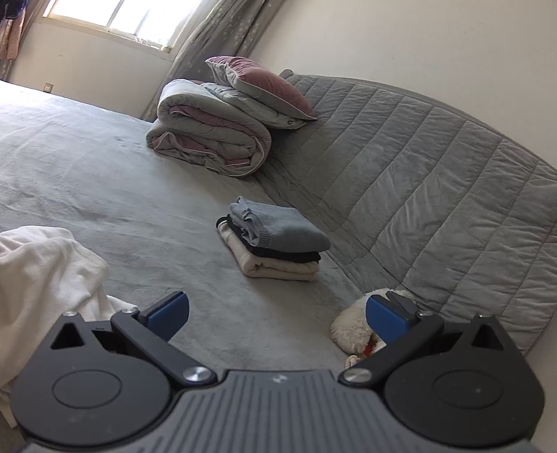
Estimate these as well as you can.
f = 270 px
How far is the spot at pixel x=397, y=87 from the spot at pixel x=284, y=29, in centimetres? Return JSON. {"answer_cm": 150.1}
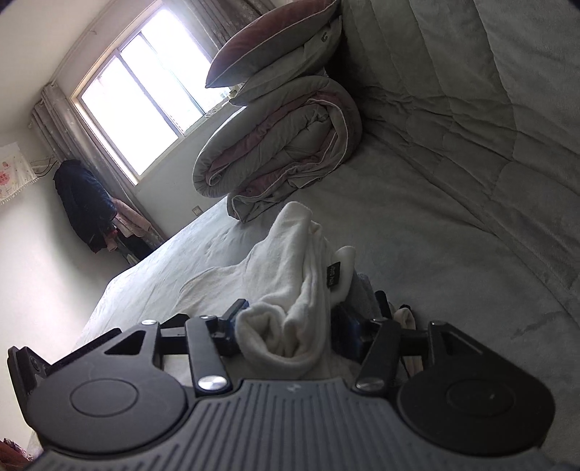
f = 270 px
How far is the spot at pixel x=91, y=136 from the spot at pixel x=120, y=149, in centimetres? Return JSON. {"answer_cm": 37.4}
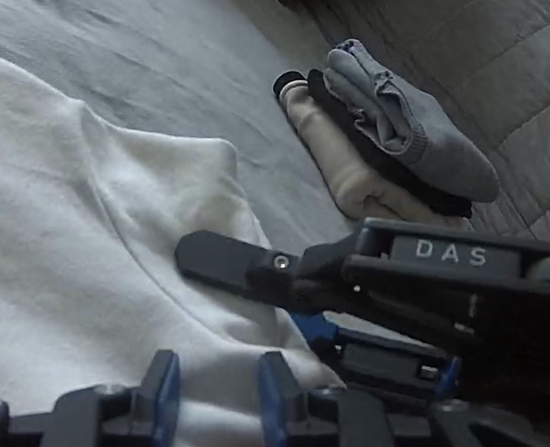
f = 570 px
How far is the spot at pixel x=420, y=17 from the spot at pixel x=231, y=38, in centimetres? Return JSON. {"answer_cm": 54.2}
